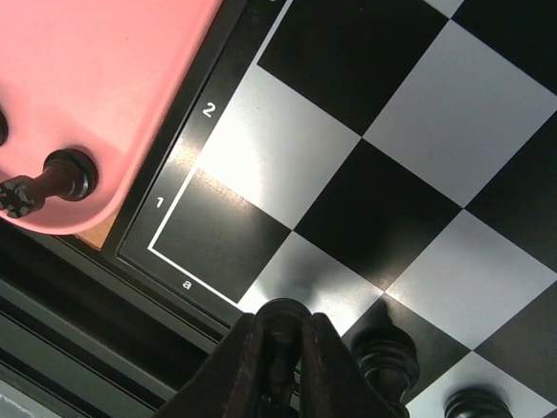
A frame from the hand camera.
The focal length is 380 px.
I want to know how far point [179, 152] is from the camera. 10.3 cm.
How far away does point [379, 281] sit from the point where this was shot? 10.6 cm.
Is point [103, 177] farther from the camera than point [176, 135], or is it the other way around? Point [103, 177].
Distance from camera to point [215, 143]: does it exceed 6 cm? Yes.
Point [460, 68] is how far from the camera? 8.3 cm.
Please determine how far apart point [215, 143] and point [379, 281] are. 5.9 cm.
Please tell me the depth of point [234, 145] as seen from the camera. 9.9 cm.
